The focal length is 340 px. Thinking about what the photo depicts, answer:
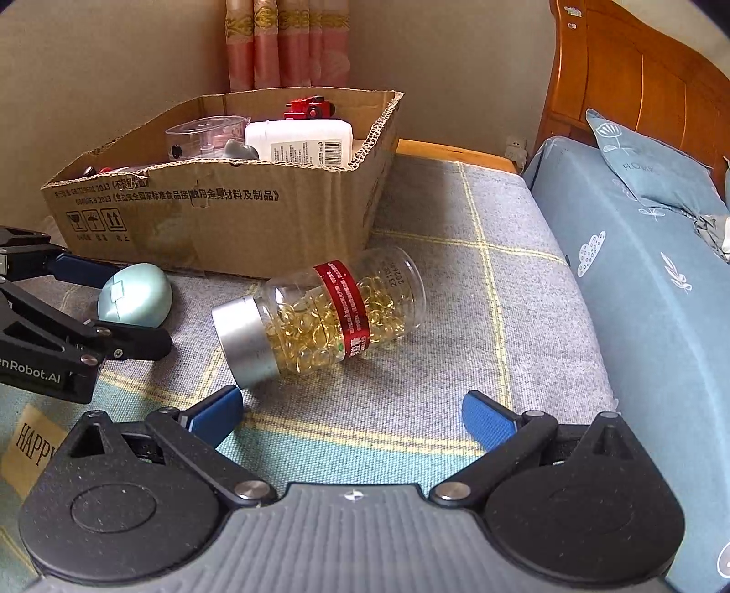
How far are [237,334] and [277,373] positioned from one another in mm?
24

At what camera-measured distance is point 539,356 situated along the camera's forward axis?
0.17 m

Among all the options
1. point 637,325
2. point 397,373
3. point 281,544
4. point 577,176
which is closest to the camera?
point 281,544

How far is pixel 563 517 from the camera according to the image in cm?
4.2

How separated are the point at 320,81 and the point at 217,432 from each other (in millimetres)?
946

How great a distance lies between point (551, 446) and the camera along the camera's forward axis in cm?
7.9

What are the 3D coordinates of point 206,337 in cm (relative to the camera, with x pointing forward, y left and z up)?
(17.4, 8.1, -1.3)

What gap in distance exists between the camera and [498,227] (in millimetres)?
257

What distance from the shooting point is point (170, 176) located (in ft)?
0.49

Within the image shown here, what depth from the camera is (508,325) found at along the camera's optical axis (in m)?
0.19

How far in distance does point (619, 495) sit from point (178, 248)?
0.23m

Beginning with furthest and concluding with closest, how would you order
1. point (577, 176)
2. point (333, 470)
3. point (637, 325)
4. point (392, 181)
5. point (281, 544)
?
1. point (577, 176)
2. point (637, 325)
3. point (392, 181)
4. point (333, 470)
5. point (281, 544)

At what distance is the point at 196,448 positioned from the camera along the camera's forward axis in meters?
0.07

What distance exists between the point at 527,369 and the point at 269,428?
135 millimetres

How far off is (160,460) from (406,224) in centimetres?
22.6

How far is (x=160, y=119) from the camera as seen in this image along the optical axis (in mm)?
279

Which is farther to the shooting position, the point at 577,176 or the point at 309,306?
the point at 577,176

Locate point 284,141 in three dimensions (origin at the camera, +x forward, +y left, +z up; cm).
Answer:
(22.8, 5.3, 12.9)

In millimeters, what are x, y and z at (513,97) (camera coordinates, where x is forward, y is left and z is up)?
(996, -604, 822)

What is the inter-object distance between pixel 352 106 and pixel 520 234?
22.4cm

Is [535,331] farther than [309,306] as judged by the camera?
Yes

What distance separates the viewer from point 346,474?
129 millimetres
